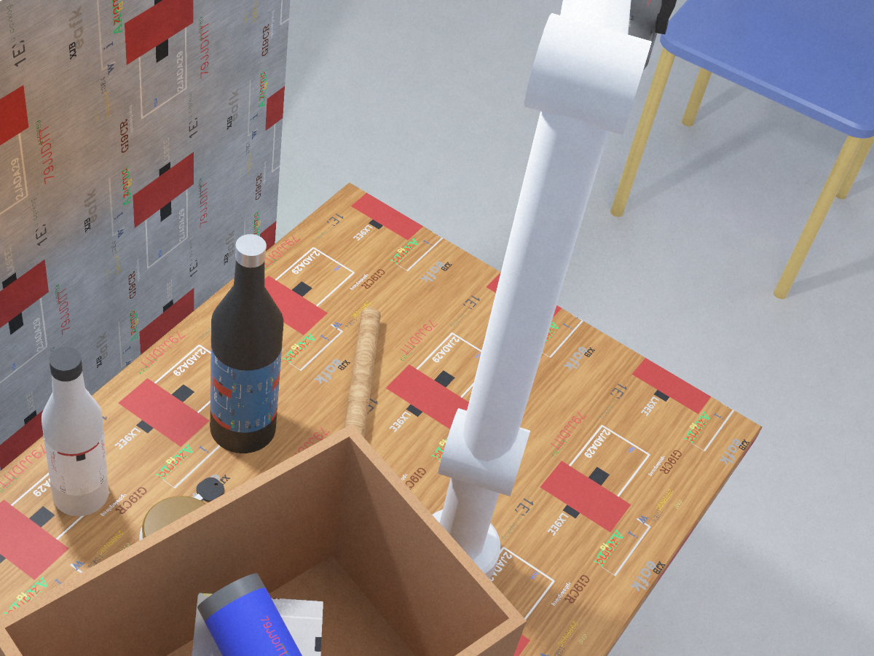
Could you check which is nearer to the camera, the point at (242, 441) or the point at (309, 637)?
The point at (309, 637)
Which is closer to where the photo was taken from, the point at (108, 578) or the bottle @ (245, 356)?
The point at (108, 578)
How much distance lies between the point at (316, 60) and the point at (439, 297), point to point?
1.46 m
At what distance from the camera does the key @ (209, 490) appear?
1.48 m
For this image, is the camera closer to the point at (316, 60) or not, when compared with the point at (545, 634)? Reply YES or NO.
NO
